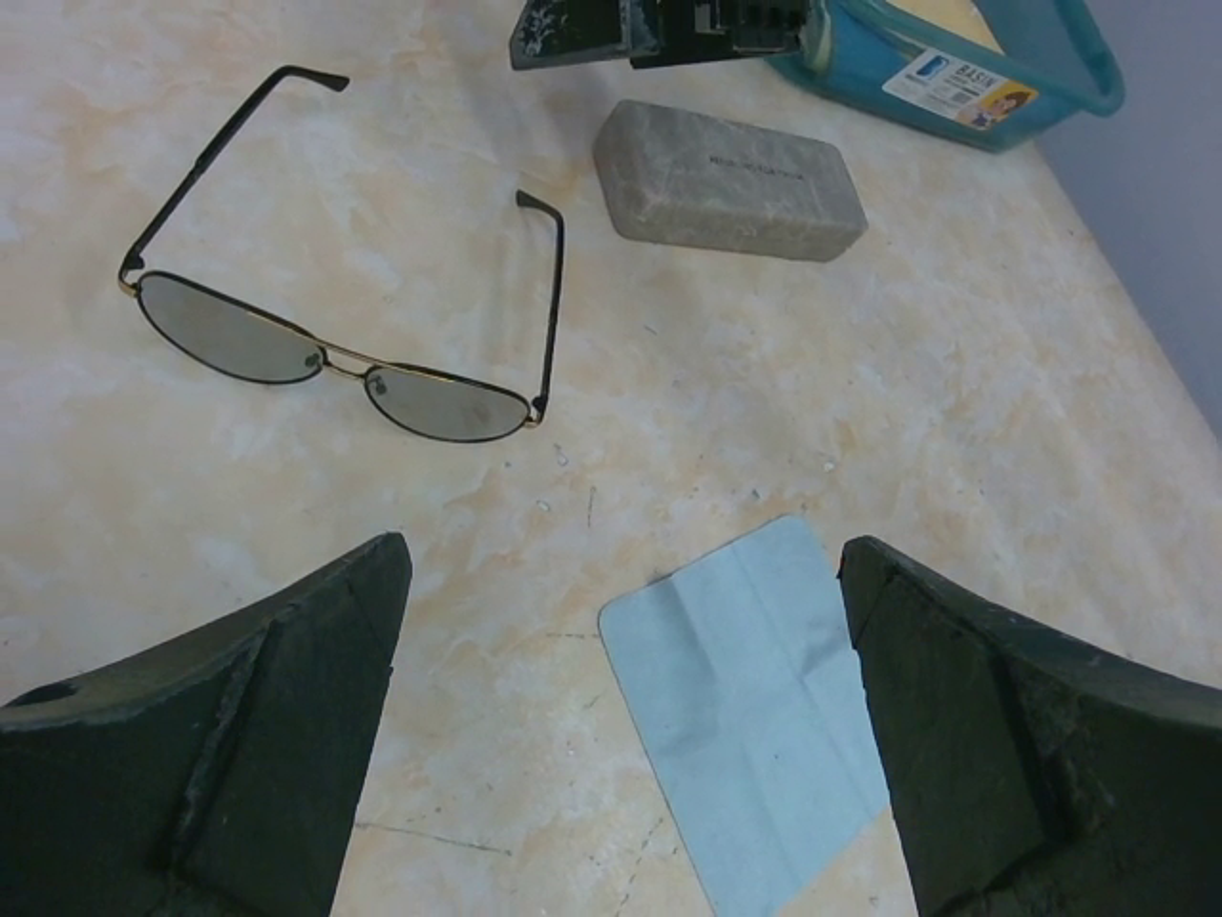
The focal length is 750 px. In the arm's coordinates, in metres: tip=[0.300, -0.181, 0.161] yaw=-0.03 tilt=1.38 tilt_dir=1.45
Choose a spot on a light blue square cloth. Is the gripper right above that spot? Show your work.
Light blue square cloth: at (732, 654)
Spot straight below the gripper: (455, 687)
Offset right in the image ≈ 0.119 m
Offset up in the image ≈ 0.026 m
Image right, in the arm's axes = (cos(yaw), sin(yaw)) = (cos(-0.03), sin(-0.03)) = (1.000, -0.030)
Image up, in the arm's axes = (-sin(yaw), cos(yaw)) = (0.030, 1.000)
Move = offset right × image right + offset up × image up = 0.119 × (1.000, -0.030) + 0.026 × (0.030, 1.000) = (0.120, 0.022) m
Target = tip + move = (0.300, -0.181) + (0.120, 0.022) = (0.420, -0.159) m
Distance to move = √(0.120² + 0.022²) = 0.122 m
Lined up (within 0.02 m)? 0.122 ≥ 0.02, so no
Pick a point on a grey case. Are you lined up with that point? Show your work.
Grey case: at (694, 180)
Spot straight below the gripper: (455, 687)
Offset right in the image ≈ 0.084 m
Offset up in the image ≈ 0.251 m
Image right, in the arm's axes = (cos(yaw), sin(yaw)) = (cos(-0.03), sin(-0.03)) = (1.000, -0.030)
Image up, in the arm's axes = (-sin(yaw), cos(yaw)) = (0.030, 1.000)
Move = offset right × image right + offset up × image up = 0.084 × (1.000, -0.030) + 0.251 × (0.030, 1.000) = (0.092, 0.248) m
Target = tip + move = (0.300, -0.181) + (0.092, 0.248) = (0.392, 0.067) m
Distance to move = √(0.092² + 0.248²) = 0.265 m
Lined up (within 0.02 m)? 0.265 ≥ 0.02, so no
